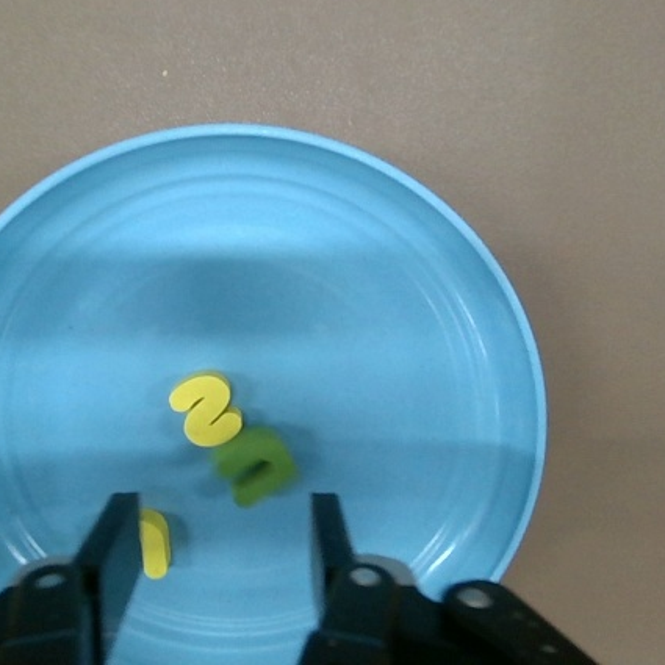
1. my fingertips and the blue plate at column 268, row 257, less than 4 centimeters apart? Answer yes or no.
no
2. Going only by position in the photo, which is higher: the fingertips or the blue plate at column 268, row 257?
the blue plate at column 268, row 257
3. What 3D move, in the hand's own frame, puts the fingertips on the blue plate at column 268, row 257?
1.2 centimeters to the right, 7.2 centimeters up and 3.9 centimeters forward
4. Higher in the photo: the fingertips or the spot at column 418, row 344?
the spot at column 418, row 344
